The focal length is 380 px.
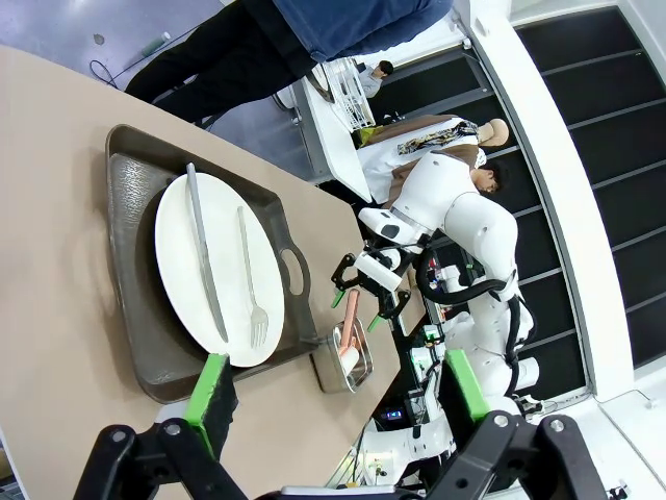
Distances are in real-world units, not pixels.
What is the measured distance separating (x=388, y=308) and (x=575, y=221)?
171.61 inches

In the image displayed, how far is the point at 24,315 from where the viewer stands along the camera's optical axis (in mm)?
215

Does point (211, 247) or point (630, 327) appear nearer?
point (211, 247)

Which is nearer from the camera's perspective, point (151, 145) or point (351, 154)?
point (151, 145)

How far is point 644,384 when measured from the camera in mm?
3212

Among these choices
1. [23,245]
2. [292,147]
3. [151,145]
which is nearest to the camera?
[23,245]

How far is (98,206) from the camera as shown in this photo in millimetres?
318

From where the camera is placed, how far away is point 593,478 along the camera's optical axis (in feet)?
0.215

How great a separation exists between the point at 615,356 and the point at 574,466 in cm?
503.8

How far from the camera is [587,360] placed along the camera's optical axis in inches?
153.63

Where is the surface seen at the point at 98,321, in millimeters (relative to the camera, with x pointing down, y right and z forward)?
(57, -204, 283)

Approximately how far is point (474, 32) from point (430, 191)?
4.913 m

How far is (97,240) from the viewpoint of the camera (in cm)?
30.7

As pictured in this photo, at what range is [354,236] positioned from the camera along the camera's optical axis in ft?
3.907

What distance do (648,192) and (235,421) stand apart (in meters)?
5.128

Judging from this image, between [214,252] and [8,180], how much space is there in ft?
0.883

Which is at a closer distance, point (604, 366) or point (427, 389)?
point (427, 389)

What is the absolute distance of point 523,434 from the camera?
0.301 feet

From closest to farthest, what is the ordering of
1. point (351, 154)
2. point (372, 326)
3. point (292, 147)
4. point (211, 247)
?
point (211, 247)
point (372, 326)
point (351, 154)
point (292, 147)

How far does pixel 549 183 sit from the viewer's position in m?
4.007

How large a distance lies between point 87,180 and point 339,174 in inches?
43.17

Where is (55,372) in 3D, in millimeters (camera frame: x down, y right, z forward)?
(90, -213, 227)

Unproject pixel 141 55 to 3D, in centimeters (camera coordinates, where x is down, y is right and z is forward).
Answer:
(-108.6, -103.9, 167.3)
